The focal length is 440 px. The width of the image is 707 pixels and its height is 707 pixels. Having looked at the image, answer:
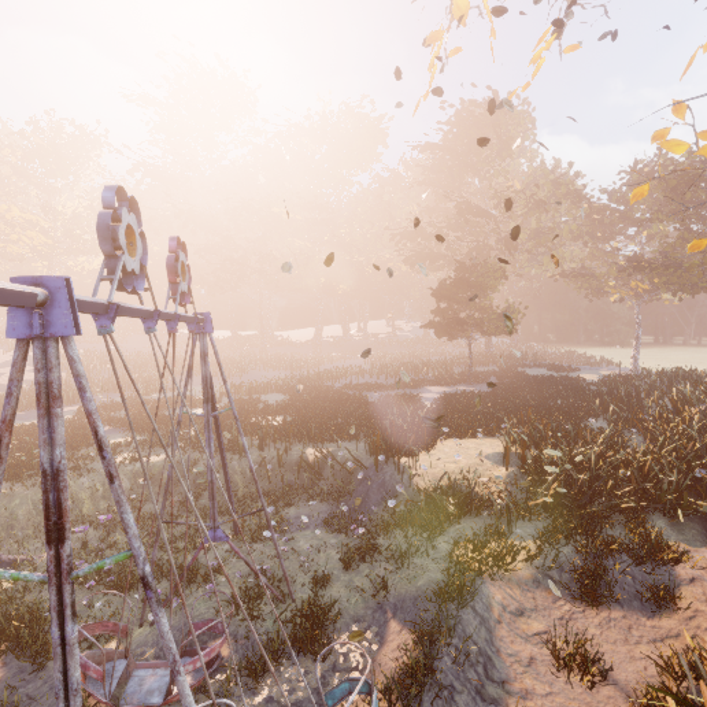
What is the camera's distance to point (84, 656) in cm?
695

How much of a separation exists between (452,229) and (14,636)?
41234 mm

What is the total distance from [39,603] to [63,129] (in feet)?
191

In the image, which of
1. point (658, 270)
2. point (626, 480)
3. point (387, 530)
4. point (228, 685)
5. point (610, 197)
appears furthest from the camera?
point (610, 197)

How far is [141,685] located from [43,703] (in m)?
1.55

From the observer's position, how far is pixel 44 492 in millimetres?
3142

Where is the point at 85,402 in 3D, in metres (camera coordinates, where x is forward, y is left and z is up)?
(3.15, 1.88, -0.33)

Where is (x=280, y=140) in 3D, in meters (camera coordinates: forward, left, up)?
(58.81, 9.92, 29.26)

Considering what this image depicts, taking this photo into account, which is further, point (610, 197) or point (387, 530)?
point (610, 197)

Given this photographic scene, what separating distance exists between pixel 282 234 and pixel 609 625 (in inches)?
2217

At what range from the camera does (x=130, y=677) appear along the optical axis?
7748 mm

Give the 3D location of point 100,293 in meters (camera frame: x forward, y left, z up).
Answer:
(78.77, 44.89, 10.84)

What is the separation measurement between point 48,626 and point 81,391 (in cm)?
926

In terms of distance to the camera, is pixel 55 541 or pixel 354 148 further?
pixel 354 148

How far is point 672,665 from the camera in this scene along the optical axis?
23.0ft

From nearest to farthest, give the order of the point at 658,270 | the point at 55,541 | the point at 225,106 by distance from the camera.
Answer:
the point at 55,541 → the point at 658,270 → the point at 225,106

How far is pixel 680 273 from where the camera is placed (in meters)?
33.0

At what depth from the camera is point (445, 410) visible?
22828 millimetres

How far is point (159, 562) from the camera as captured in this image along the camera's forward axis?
11.7 metres

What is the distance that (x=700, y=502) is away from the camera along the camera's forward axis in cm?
1095

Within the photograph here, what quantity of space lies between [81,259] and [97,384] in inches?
1162

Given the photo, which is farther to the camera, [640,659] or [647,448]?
[647,448]

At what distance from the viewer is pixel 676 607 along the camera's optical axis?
854 cm
